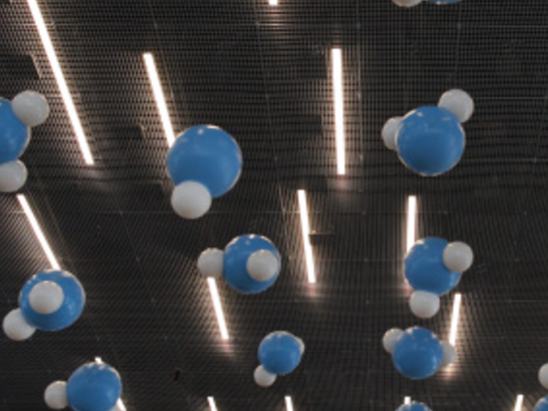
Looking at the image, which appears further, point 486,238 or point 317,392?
point 317,392

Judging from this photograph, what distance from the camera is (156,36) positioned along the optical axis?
5.33 metres

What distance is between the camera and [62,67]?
5.62 m

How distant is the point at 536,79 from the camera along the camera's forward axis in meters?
5.25

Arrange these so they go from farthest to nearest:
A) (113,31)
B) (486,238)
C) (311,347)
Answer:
(311,347) → (486,238) → (113,31)

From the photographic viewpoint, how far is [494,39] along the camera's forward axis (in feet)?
16.6

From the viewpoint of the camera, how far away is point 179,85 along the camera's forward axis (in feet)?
18.4

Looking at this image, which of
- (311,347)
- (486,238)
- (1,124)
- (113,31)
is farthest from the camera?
(311,347)

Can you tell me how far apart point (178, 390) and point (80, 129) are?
3621 millimetres

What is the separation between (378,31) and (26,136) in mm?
2215

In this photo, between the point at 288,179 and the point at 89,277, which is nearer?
the point at 288,179

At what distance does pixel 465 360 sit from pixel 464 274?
4.65ft

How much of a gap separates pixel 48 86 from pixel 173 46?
3.22ft

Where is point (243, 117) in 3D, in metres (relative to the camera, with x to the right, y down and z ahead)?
(-0.21, -0.64, 5.75)

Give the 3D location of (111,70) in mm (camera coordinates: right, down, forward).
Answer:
(-1091, -932, 5577)

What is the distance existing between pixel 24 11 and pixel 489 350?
16.9ft

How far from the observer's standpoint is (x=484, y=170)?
5.88m

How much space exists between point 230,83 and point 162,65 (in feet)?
1.53

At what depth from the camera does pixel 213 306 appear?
747 centimetres

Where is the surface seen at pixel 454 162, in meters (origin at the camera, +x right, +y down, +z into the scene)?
(0.89, -0.21, 3.82)

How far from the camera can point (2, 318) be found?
783cm

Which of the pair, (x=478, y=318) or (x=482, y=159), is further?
(x=478, y=318)

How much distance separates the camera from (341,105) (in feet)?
18.3
